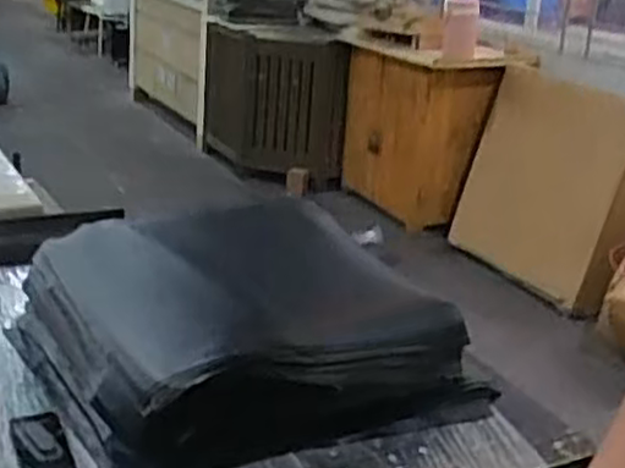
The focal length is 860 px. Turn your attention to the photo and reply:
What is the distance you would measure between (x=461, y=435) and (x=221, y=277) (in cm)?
49.2

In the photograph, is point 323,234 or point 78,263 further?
point 323,234

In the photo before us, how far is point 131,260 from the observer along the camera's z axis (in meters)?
1.521

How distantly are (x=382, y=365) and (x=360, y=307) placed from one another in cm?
12.6

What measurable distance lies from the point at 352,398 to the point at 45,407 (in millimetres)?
541

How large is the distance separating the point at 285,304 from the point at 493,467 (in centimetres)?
41.9

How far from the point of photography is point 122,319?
1.363 metres

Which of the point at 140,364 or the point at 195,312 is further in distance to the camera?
the point at 195,312

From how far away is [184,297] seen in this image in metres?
1.456

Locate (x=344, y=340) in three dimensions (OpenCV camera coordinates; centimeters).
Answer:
(4.9, 16.6, 135.6)

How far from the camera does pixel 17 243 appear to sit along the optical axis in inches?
80.07

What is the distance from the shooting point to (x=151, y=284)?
4.837ft

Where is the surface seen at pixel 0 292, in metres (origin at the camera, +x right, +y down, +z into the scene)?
(-0.657, 0.124, 1.788)

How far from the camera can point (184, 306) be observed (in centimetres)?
142.4

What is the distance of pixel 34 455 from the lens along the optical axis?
129.3 cm

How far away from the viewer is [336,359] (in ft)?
4.405

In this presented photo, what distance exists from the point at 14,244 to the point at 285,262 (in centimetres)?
77.8

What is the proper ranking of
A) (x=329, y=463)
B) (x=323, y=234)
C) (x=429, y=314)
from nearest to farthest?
1. (x=329, y=463)
2. (x=429, y=314)
3. (x=323, y=234)

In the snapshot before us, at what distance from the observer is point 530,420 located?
151.4 cm

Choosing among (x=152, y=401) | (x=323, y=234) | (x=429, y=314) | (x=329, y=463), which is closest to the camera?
(x=152, y=401)

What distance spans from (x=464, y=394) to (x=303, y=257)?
1.278 feet

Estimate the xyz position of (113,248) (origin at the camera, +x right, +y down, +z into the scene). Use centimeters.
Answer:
(-36.4, 2.7, 155.6)

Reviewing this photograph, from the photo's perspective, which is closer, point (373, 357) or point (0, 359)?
point (373, 357)
